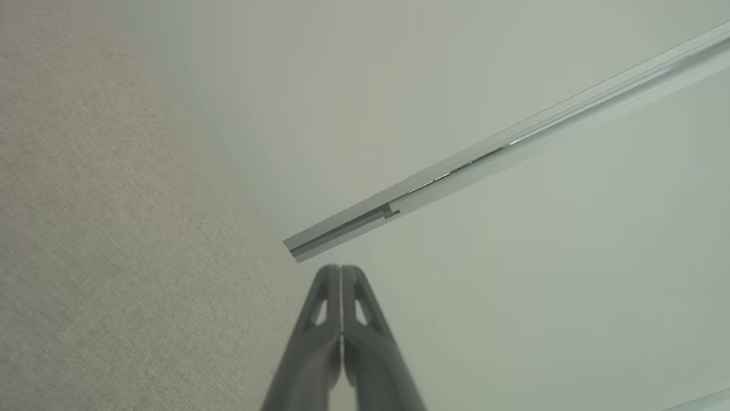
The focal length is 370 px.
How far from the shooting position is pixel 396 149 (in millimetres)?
669

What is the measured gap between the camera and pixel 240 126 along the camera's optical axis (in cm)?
64.0

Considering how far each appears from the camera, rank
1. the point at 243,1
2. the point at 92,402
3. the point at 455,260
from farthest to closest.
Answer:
the point at 455,260
the point at 243,1
the point at 92,402

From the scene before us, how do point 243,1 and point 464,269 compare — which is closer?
point 243,1

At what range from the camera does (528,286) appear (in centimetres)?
76.9

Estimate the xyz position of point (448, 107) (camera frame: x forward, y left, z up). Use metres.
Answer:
(0.643, -0.137, 0.159)

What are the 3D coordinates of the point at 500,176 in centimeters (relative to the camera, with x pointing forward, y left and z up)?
(69.7, -24.5, 5.0)

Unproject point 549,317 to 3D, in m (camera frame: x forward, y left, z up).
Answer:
(0.796, -0.399, -0.243)

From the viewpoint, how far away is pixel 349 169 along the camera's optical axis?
67.9 centimetres

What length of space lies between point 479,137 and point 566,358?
57.0cm

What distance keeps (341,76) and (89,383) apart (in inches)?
21.58

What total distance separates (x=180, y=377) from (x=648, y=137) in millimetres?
791

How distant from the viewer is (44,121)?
210mm

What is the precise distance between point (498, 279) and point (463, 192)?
20.4 centimetres

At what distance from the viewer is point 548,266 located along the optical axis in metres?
0.75

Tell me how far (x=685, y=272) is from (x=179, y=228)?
933 mm

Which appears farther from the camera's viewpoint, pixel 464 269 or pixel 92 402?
pixel 464 269

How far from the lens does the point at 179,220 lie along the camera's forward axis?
0.28 metres

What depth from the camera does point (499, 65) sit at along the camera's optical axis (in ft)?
2.04

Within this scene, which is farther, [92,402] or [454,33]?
[454,33]

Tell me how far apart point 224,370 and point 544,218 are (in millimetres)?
651

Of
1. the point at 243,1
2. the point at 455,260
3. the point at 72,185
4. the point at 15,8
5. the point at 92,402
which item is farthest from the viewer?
the point at 455,260

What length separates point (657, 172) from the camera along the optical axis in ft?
2.25
